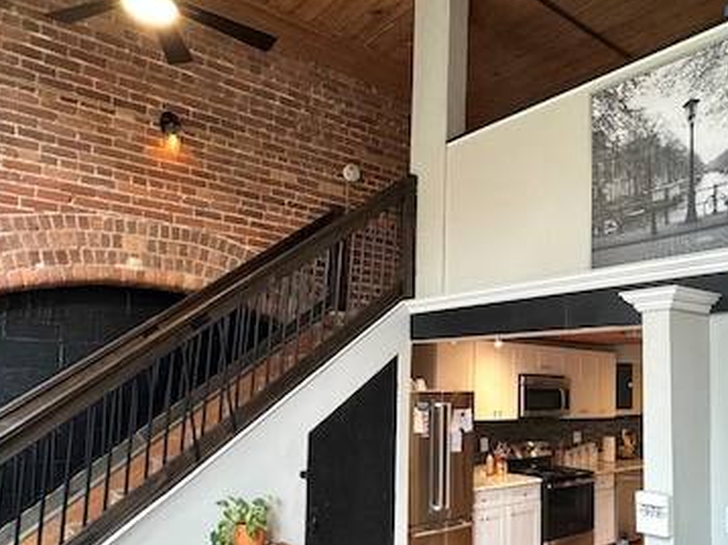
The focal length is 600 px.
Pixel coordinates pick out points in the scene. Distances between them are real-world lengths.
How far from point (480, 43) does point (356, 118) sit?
1352 mm

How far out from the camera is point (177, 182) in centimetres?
509

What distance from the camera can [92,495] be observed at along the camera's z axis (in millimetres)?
3951

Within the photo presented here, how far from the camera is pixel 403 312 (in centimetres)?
455

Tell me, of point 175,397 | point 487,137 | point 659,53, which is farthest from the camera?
point 175,397

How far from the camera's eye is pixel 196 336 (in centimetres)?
369

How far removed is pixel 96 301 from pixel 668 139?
13.1ft

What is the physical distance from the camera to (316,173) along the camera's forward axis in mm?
5819

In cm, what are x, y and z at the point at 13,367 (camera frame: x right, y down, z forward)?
(-231, 68, 444)

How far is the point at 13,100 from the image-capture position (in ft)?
15.0

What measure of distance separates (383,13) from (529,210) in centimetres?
249

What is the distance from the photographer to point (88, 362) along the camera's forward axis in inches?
149

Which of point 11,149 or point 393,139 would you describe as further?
point 393,139

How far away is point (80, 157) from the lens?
15.6 feet

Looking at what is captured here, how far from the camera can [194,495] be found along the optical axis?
354 centimetres

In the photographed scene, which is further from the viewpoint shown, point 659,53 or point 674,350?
point 659,53

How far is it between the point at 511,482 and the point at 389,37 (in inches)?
168

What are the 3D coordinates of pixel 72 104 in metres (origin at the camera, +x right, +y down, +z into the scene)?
(-1.96, -1.11, 4.78)

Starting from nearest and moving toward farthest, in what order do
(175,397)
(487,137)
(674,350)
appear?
1. (674,350)
2. (487,137)
3. (175,397)

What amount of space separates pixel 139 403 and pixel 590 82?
12.9 feet

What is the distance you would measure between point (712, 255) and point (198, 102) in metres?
4.11

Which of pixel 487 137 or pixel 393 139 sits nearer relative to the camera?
pixel 487 137

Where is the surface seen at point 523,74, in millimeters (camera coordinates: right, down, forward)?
(1628, -1942, 6139)
